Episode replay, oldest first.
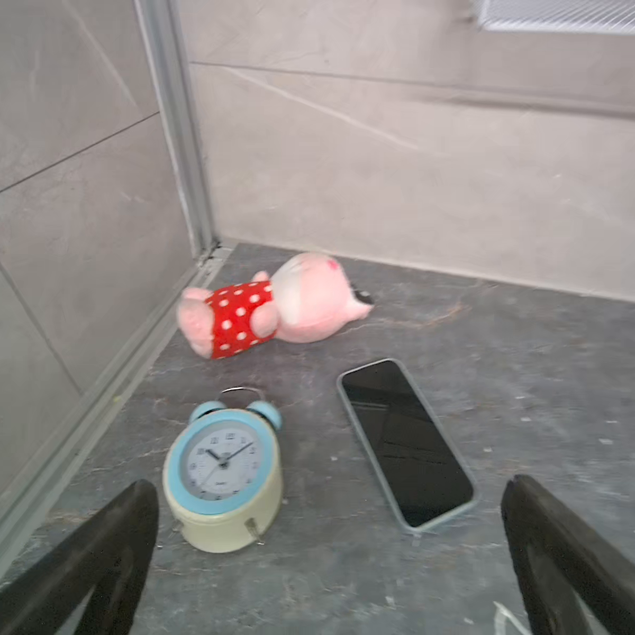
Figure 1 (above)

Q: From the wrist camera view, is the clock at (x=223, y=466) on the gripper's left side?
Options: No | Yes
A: Yes
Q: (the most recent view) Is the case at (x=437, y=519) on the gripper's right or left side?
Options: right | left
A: right
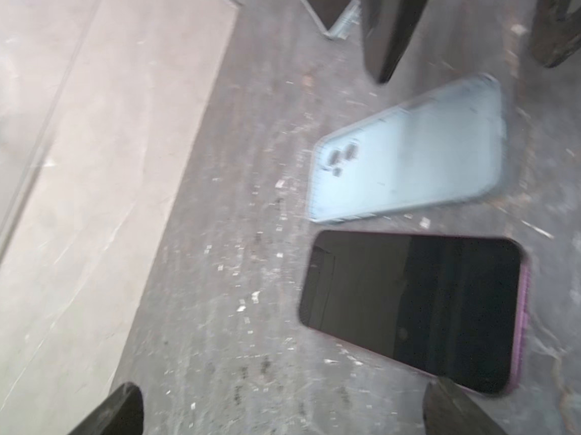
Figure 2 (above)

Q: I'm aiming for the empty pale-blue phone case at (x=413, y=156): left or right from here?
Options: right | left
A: right
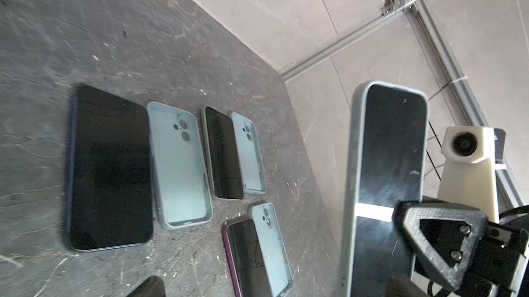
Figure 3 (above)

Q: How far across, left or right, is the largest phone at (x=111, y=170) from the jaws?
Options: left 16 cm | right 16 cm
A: left 16 cm
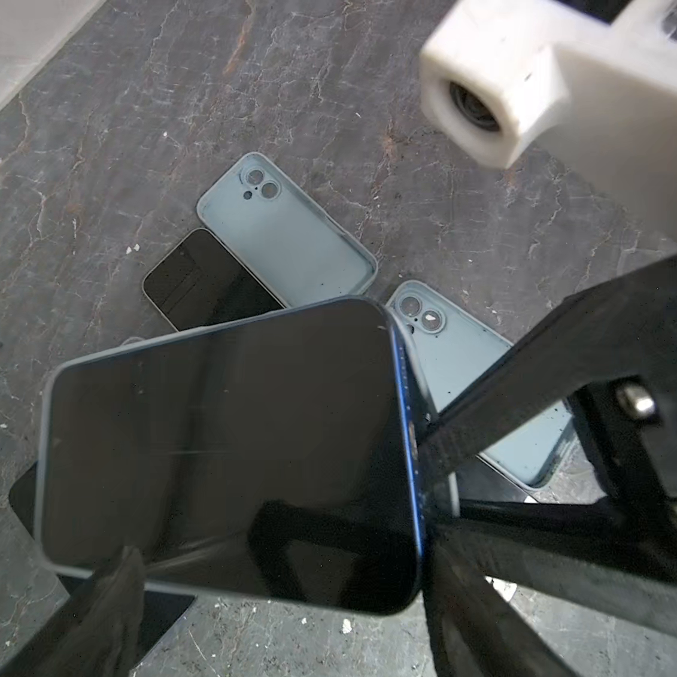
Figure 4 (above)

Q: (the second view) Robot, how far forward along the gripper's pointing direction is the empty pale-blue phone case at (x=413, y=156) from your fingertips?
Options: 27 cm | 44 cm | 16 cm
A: 16 cm
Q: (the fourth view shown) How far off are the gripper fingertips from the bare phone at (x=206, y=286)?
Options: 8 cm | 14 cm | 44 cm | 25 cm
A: 25 cm
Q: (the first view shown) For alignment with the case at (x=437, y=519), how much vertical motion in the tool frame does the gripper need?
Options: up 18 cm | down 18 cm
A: down 18 cm
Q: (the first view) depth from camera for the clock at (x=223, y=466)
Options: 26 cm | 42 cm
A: 26 cm
